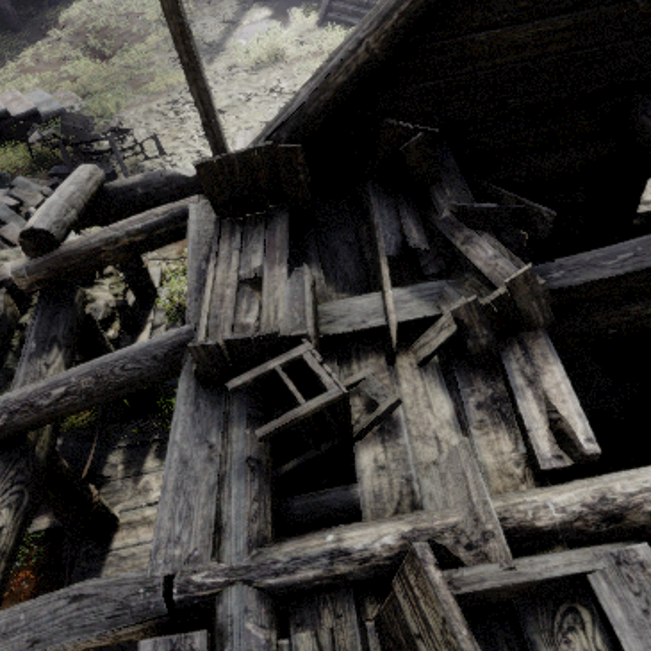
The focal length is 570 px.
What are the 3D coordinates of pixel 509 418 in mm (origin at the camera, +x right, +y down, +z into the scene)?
(1284, 664, 3882)

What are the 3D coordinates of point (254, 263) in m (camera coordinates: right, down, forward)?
(-0.64, -0.53, 5.30)

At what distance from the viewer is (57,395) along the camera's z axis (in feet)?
16.8

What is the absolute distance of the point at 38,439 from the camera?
5.69 meters

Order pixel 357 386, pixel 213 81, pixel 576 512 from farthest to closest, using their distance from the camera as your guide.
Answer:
1. pixel 213 81
2. pixel 357 386
3. pixel 576 512

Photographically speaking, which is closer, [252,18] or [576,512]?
[576,512]

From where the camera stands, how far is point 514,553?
315 centimetres

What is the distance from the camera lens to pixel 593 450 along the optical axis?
11.2 ft

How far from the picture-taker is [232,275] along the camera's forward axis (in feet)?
17.1

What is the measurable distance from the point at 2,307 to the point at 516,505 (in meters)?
9.51

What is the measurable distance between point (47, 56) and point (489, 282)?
24.7m

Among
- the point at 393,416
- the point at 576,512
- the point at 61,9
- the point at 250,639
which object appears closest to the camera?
the point at 250,639

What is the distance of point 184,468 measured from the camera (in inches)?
152

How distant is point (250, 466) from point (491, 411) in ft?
5.65

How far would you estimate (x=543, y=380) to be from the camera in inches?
154

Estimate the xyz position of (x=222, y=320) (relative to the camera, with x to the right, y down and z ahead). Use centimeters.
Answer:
(-84, -1, 475)

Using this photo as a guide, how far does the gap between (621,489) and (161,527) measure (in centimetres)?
280

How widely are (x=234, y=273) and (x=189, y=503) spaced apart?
2.26 metres

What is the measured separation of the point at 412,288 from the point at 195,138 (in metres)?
12.4

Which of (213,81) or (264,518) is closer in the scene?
(264,518)

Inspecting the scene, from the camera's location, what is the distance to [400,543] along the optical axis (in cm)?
317

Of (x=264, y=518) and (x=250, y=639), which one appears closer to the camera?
(x=250, y=639)

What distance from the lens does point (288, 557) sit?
320 centimetres
